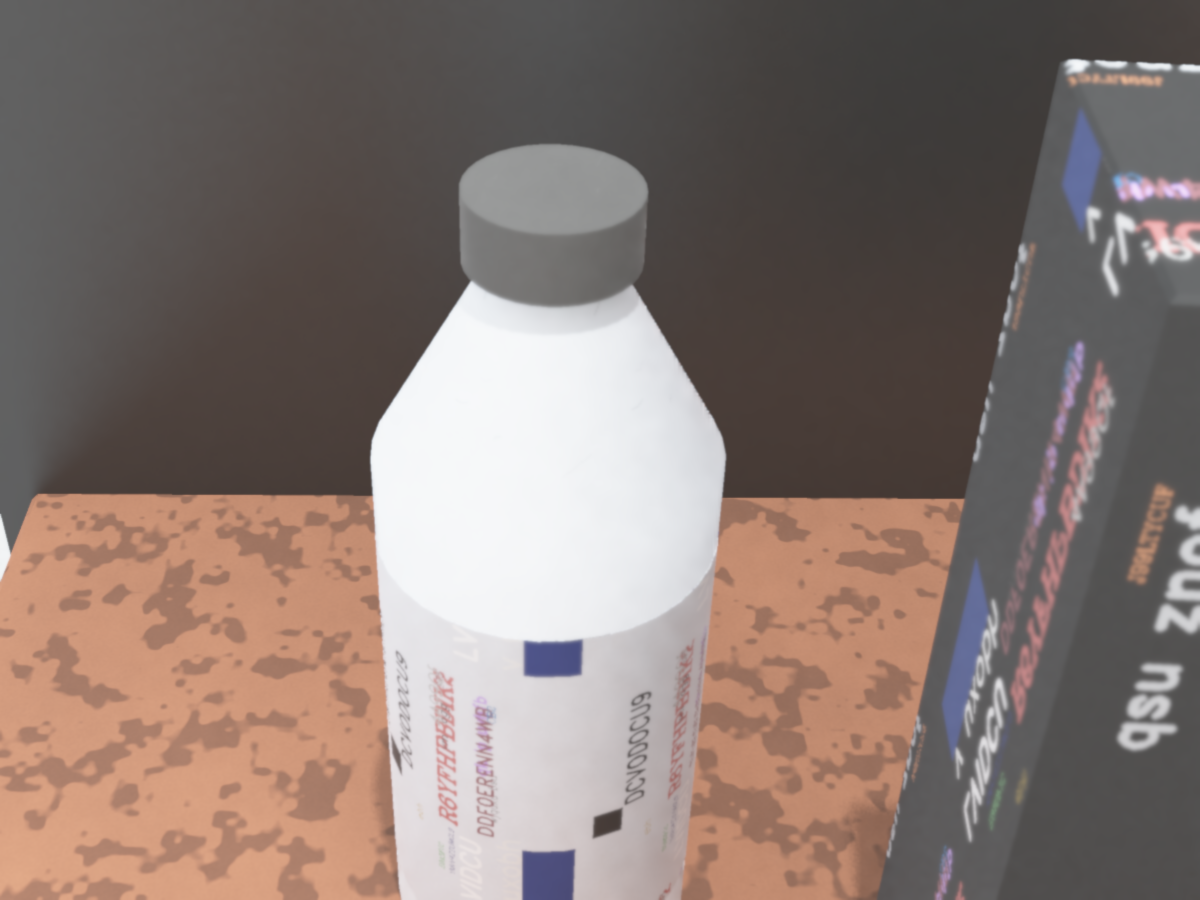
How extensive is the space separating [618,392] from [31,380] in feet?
0.769

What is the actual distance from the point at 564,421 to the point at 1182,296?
113 mm

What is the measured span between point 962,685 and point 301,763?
0.602ft

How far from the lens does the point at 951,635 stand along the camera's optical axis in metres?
0.270

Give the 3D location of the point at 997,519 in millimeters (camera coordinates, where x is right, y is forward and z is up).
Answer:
(59, 242, -10)

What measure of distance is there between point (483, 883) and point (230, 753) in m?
0.096

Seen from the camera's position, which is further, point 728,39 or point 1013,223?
point 1013,223

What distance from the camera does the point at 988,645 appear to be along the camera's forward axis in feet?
0.799

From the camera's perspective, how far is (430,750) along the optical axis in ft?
0.992

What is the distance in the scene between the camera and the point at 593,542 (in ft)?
0.868

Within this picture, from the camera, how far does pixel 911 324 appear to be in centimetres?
43.5

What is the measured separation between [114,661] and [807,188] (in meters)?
0.212

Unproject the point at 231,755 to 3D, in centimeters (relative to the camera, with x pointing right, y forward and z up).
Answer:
(-8.8, 38.6, -7.3)

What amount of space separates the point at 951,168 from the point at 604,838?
0.196 m

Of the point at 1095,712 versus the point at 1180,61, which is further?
the point at 1180,61

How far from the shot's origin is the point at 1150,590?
0.195m

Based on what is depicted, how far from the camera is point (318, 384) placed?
1.447 ft

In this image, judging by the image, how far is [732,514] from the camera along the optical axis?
464 mm

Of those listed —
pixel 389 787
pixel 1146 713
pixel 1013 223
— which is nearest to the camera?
pixel 1146 713

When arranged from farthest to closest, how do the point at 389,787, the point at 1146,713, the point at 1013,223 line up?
the point at 1013,223 > the point at 389,787 > the point at 1146,713

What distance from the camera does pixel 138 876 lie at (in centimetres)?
35.7

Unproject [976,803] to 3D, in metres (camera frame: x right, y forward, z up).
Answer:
(0.057, 0.246, -0.054)

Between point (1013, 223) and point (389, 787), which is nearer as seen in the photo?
point (389, 787)
